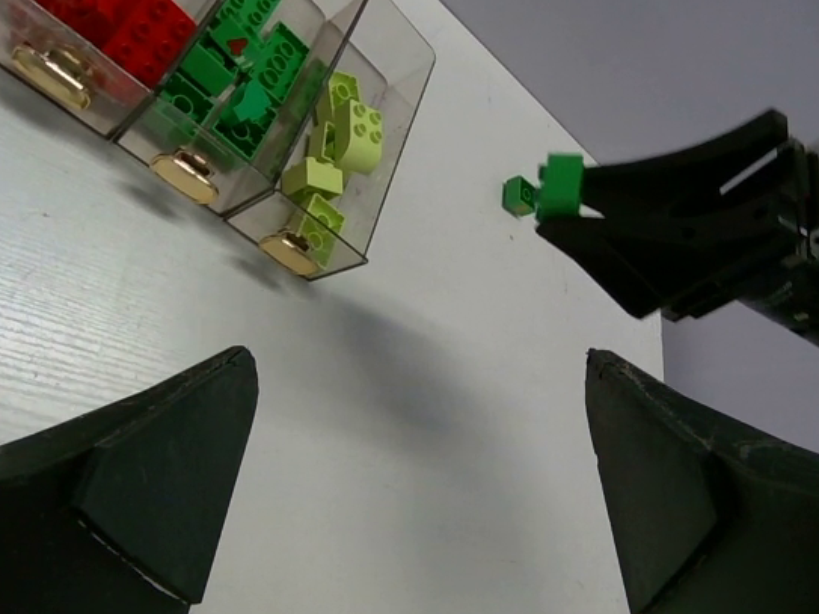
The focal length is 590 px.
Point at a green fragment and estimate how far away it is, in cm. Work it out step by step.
Location: (563, 175)
Edge pixels: (541, 186), (582, 189)
Size in the image = sqrt((582 - 541)**2 + (189 - 186)**2) = 41 px
Real size ~ 2.2 cm
Distance from the camera = focal length * real size / size in the image = 590 * 2.2 / 41 = 31.7 cm
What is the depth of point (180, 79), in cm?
36.3
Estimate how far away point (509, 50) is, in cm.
69.2
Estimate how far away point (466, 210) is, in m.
0.60
